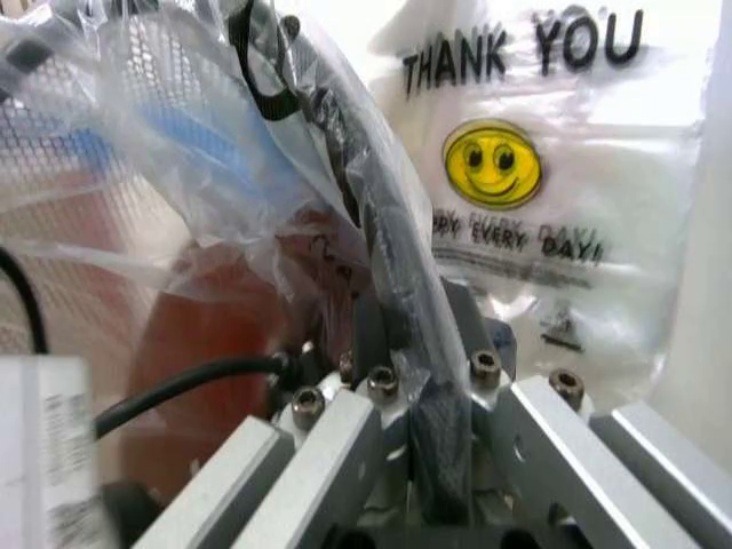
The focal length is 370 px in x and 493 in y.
What is the true 3D distance from the spot at (x=604, y=376) to the spot at (x=729, y=146) (mm)? A rough figure will do.
=> Around 185 mm
Any idea how far the spot at (x=594, y=119) is from the spot at (x=456, y=142) (mm)? A rough figure will do.
=> Around 137 mm
What is the depth value of the spot at (x=594, y=119) (mm)? A rough figure will do.
=> Around 322 mm
How far does the spot at (x=495, y=57) sit from the spot at (x=605, y=292) (mm)? A rough figure will do.
=> Around 202 mm
How much distance separates the camera from the spot at (x=605, y=292) (mm)? A rough figure will do.
=> Around 350 mm
